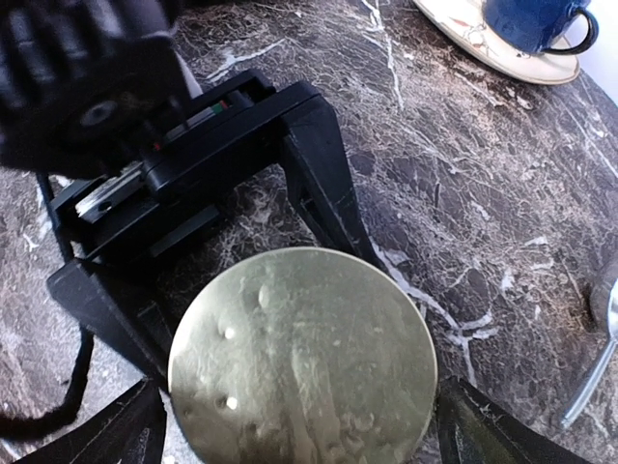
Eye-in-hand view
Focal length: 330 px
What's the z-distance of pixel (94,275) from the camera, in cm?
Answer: 9.8 cm
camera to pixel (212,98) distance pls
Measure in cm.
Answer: 11.3 cm
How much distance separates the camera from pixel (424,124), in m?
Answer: 0.207 m
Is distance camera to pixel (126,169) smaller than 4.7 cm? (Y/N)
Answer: N
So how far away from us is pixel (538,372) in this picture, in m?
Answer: 0.154 m
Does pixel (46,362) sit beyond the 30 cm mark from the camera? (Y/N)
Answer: N
